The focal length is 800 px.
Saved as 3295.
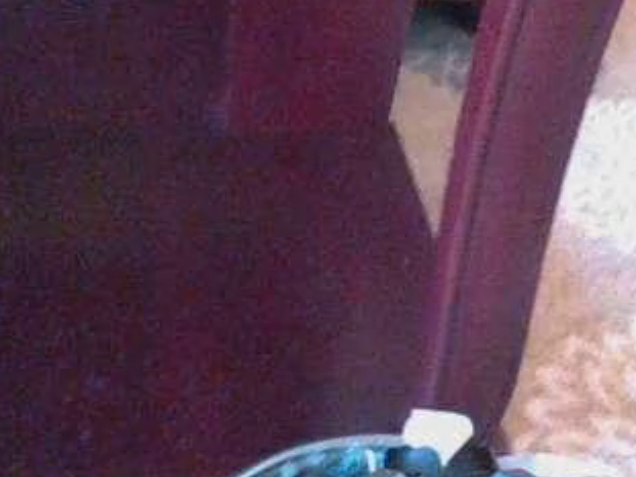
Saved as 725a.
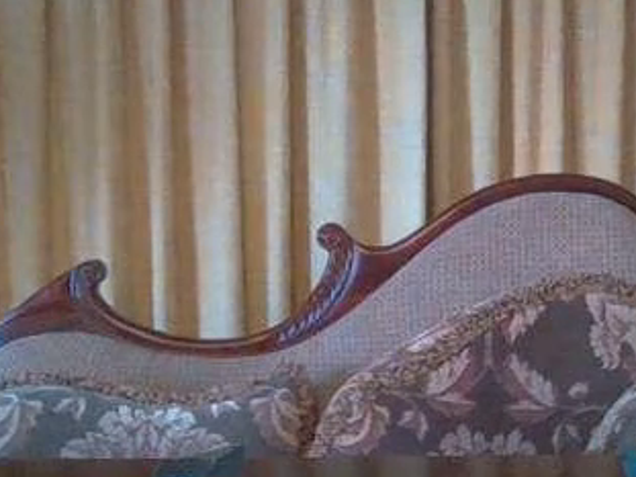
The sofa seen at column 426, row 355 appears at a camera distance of 157.6 centimeters.
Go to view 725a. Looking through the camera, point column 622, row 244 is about 173.1 centimeters away.
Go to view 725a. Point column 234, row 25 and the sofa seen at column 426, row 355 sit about 124.1 centimeters from each other.
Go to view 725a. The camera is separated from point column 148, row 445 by 158.8 centimeters.
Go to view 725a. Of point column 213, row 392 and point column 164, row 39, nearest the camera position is point column 213, row 392.
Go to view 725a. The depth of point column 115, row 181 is 240.3 centimeters.
